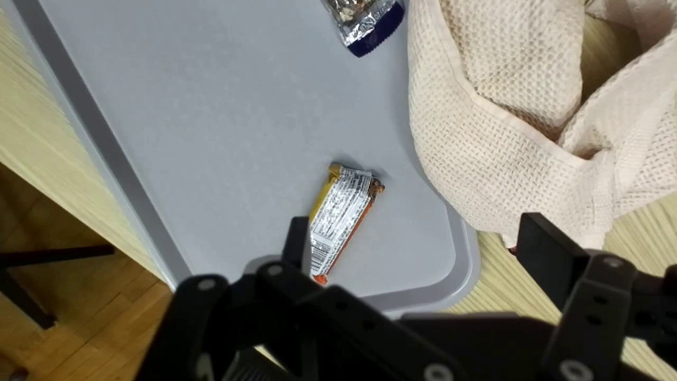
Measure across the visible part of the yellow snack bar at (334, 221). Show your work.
Real size ≈ 4.1 cm
Edge pixels: (312, 208), (353, 232)
Size in pixels = sqrt((353 - 312)^2 + (232 - 208)^2) = 48 px
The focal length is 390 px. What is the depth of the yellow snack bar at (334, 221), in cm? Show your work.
Distance from the camera = focal length * real size / size in pixels = 390 * 4.1 / 48 = 33.3 cm
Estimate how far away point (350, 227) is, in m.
0.331
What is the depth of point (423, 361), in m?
0.072
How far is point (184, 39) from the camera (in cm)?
30.0
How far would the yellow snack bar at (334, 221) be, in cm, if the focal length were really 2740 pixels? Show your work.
Distance from the camera = focal length * real size / size in pixels = 2740 * 4.1 / 48 = 234.0 cm
